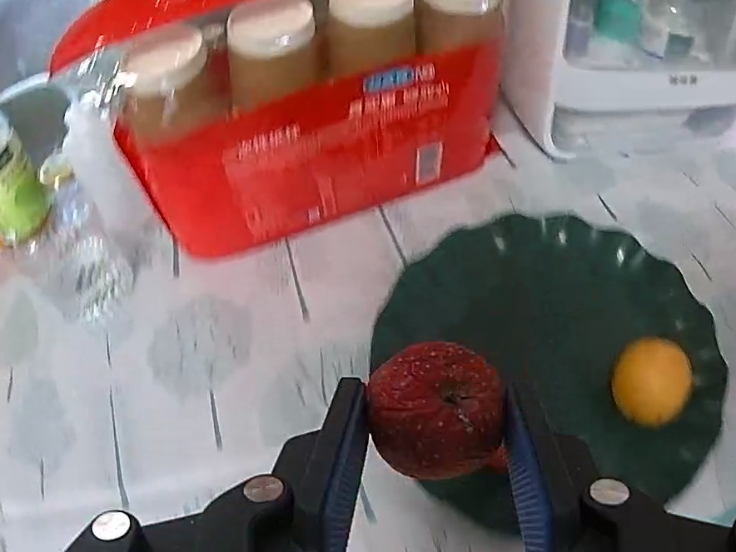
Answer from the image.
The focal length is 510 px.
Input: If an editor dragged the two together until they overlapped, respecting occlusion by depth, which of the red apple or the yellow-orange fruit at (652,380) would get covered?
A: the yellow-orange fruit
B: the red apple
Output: A: the yellow-orange fruit
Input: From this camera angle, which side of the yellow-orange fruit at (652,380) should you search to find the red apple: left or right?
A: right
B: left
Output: B: left
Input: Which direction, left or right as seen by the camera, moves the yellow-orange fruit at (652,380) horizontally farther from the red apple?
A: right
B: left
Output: A: right
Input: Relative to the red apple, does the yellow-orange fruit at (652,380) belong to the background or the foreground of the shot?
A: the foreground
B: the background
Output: B: the background
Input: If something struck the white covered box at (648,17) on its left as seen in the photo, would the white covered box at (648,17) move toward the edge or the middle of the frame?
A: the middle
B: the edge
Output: B: the edge
